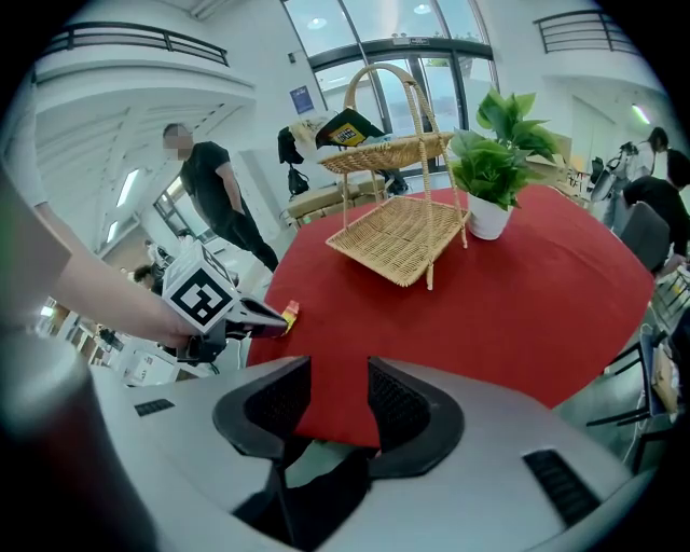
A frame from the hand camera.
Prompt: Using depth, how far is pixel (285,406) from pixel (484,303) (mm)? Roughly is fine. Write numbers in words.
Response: two hundred ninety-four millimetres

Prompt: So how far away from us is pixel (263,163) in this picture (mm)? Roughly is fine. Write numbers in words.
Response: two thousand five hundred two millimetres

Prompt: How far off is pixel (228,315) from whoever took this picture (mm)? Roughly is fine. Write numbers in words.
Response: one hundred eighty-four millimetres

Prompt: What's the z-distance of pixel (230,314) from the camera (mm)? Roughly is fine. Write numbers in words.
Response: one hundred eighty-eight millimetres

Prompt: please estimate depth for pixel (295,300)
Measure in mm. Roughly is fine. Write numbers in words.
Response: three hundred forty-eight millimetres

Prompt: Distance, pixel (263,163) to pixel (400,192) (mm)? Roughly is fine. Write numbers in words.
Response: two thousand five hundred twenty-six millimetres

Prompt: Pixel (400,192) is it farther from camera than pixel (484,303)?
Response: yes

